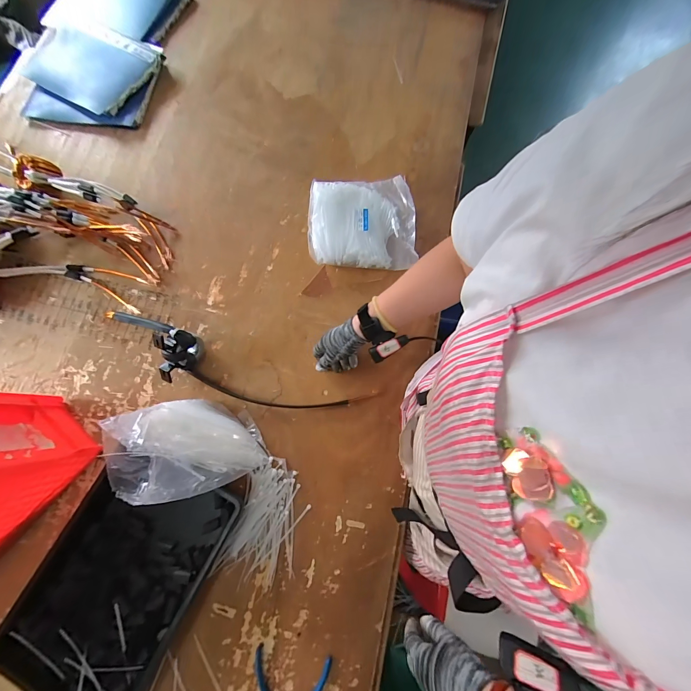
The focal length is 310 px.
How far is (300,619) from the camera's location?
52.4 cm

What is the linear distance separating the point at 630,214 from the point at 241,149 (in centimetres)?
81.3

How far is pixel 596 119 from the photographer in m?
0.18

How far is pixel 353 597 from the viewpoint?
0.53 m

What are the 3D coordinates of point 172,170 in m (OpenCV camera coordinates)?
(-0.410, -0.414, 0.733)

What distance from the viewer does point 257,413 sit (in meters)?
0.61

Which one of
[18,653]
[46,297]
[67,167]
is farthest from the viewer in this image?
[67,167]

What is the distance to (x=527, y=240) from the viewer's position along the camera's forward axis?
0.20 meters

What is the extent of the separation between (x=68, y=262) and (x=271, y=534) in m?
0.73

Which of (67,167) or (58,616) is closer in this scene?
(58,616)

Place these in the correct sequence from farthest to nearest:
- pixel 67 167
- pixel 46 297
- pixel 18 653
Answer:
1. pixel 67 167
2. pixel 46 297
3. pixel 18 653

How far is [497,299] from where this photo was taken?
209 millimetres

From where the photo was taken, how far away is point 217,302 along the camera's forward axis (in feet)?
2.19

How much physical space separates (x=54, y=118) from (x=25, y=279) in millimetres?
440

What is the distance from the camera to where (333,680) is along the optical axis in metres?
0.50

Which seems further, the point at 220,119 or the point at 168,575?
the point at 220,119

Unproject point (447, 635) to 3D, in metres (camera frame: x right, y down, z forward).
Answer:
(0.129, 0.366, 0.390)

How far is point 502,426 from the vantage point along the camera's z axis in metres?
0.20

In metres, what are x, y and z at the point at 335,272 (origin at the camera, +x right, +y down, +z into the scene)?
(-0.021, -0.158, 0.672)

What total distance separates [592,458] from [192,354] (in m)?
0.64

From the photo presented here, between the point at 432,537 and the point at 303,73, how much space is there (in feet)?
3.54

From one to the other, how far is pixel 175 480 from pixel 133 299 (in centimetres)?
40.5

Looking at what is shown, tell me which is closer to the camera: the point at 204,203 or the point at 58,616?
the point at 58,616
